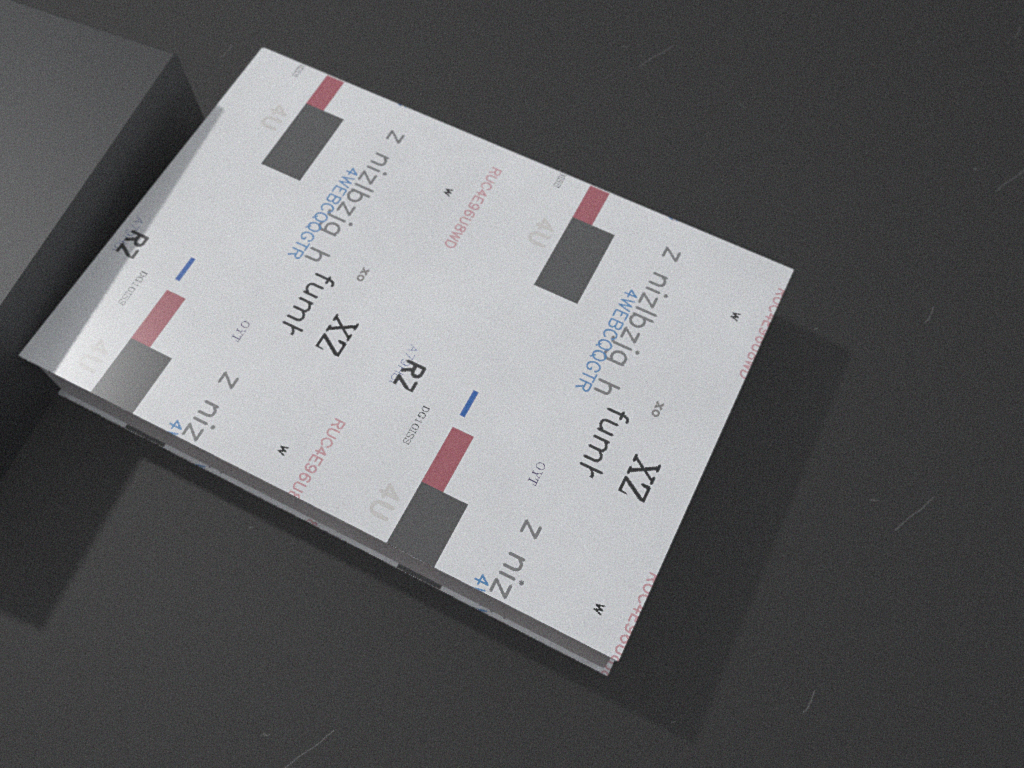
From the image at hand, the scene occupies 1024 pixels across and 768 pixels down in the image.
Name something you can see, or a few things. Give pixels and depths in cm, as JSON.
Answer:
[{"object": "book", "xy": [422, 348], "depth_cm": 32.5}]

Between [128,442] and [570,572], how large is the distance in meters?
0.164

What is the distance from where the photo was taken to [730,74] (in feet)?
1.360

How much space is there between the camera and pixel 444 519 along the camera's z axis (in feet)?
0.987

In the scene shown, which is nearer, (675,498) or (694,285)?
(675,498)

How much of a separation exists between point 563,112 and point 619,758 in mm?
250

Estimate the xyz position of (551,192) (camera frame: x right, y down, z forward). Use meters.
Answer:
(0.014, -0.068, 0.350)

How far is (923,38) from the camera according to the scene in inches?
16.68

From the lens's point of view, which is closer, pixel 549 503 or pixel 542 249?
pixel 549 503

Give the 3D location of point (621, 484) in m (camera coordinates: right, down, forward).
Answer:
(0.034, 0.031, 0.306)

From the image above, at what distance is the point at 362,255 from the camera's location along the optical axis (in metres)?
0.339

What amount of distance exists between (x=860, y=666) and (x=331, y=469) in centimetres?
18.1

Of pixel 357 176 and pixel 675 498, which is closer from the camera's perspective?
pixel 675 498

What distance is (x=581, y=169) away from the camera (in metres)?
0.394

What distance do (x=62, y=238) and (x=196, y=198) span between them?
0.047m

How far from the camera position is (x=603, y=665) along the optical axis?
310 millimetres

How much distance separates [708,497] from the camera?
1.110 ft

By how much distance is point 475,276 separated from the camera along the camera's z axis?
0.336 metres
